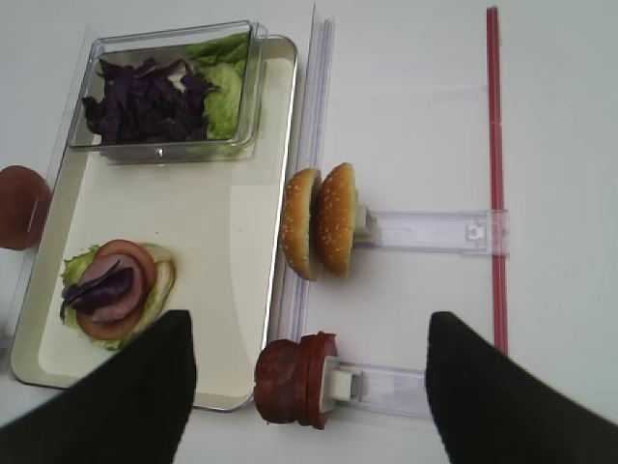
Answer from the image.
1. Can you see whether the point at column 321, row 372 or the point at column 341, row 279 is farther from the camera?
The point at column 341, row 279
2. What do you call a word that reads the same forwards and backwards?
A palindrome
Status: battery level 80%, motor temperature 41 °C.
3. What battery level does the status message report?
80%
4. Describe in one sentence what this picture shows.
A view from above of burger ingredients on a white surface, with a cream tray holding a partly built burger and a clear container of salad leaves, and buns and reddish-brown patties nearby.
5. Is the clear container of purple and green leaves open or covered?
Open
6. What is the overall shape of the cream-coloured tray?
Rectangular with rounded corners
